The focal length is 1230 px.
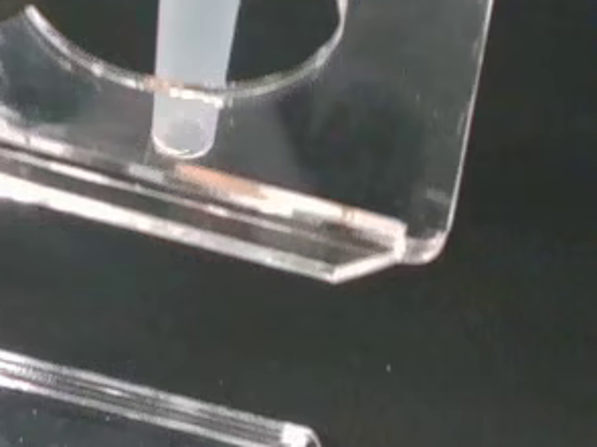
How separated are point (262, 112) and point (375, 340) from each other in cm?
21.9

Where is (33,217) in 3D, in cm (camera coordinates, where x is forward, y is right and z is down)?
(38.4, -8.1, -0.2)

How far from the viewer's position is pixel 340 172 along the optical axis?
159mm

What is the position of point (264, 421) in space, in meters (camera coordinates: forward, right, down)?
(0.348, -0.010, 0.056)

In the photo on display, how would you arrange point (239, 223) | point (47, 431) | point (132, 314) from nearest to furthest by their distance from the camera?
point (239, 223) < point (47, 431) < point (132, 314)

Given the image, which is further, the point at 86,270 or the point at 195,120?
the point at 86,270

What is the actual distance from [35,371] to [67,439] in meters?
0.02

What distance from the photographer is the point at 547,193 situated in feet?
1.40

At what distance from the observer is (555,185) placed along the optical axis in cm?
43.0

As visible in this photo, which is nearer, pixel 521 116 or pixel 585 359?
pixel 585 359

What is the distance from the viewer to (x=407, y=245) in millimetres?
152

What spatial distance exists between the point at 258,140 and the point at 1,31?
37mm

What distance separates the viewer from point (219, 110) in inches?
6.38

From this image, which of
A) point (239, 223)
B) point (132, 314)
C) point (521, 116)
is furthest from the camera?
point (521, 116)

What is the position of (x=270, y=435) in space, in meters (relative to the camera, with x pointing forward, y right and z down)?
(0.346, -0.008, 0.060)

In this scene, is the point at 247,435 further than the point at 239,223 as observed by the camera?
Yes

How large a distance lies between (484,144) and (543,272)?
0.189ft

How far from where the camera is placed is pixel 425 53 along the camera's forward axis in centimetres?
17.5

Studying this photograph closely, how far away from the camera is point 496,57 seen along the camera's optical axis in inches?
18.51

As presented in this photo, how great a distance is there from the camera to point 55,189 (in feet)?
0.51

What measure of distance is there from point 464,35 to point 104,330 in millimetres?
207

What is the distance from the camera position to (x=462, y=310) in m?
0.39
